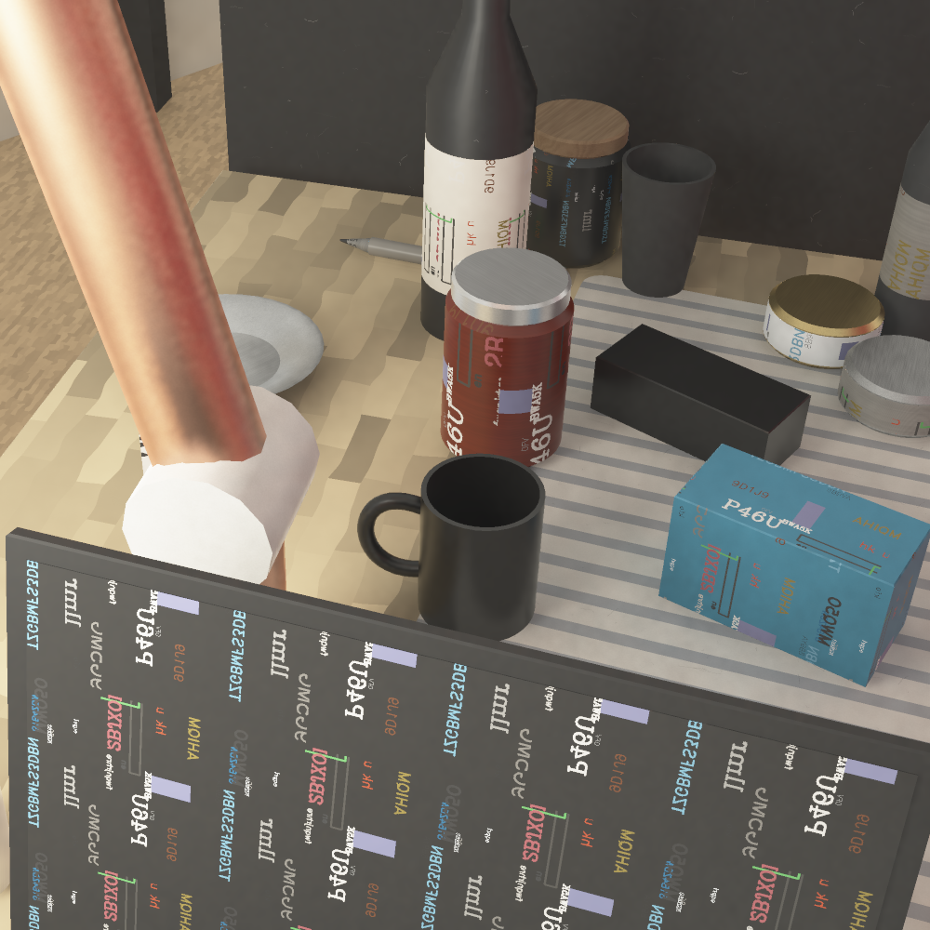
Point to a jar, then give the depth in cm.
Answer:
(577, 181), 116.0 cm

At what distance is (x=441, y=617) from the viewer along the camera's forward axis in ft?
2.824

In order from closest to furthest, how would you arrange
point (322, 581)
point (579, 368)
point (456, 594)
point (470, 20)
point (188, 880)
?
point (188, 880), point (456, 594), point (322, 581), point (470, 20), point (579, 368)

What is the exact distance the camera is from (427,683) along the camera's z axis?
557mm

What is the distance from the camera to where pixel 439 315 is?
1.110 meters

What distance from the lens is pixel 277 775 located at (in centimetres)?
59.1

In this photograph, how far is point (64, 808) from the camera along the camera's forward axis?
0.628 metres

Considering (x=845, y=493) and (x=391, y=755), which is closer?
(x=391, y=755)

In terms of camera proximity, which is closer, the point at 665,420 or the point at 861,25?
the point at 665,420

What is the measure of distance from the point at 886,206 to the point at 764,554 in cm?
53.4

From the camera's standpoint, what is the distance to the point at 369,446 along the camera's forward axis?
3.322 feet

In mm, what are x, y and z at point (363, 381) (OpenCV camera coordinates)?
(-72, -59, 1074)

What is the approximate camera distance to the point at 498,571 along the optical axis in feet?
2.730

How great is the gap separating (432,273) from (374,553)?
11.54 inches

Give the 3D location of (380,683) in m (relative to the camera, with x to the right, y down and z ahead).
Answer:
(-0.031, 0.081, 0.563)

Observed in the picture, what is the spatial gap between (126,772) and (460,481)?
0.316 metres

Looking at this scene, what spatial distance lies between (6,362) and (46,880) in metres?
2.063

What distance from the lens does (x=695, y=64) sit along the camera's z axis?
48.27 inches
